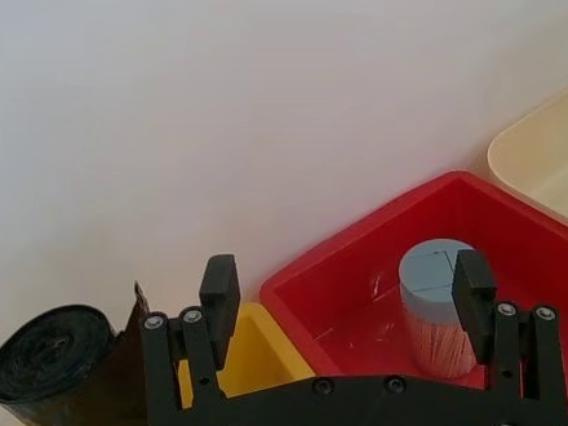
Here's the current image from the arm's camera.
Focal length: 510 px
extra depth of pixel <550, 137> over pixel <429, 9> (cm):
10
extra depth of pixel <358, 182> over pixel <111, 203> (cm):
8
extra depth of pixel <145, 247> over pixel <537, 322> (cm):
16
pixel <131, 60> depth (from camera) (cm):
25
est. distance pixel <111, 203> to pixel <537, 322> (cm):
21
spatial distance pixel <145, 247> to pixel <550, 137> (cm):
34
